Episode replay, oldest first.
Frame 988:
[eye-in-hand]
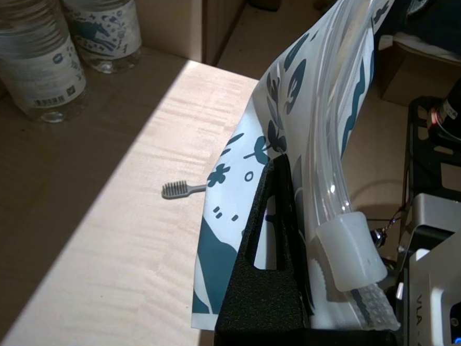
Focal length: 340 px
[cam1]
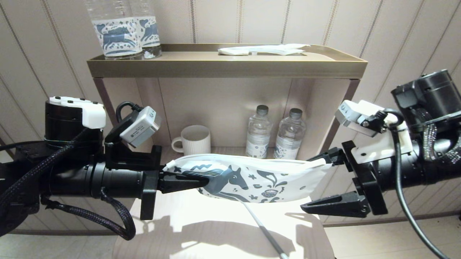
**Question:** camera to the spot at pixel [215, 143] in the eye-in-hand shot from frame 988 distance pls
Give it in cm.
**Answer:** 36.6

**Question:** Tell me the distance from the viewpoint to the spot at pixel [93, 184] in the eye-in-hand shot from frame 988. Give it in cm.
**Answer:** 32.8

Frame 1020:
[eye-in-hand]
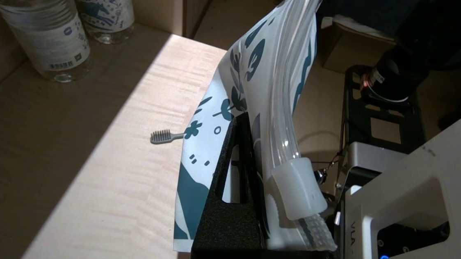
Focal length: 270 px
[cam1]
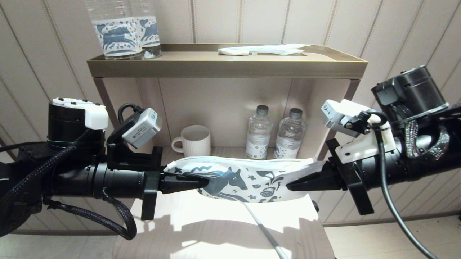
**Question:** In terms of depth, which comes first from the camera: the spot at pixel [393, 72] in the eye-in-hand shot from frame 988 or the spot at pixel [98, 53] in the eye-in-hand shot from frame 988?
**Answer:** spot at pixel [98, 53] in the eye-in-hand shot from frame 988

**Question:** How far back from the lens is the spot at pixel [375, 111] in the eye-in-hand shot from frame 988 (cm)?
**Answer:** 153.3

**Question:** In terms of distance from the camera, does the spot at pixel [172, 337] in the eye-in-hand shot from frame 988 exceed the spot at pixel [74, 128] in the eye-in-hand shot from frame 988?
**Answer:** nope

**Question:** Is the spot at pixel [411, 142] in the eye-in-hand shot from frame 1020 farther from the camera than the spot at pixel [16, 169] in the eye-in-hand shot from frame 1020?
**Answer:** yep

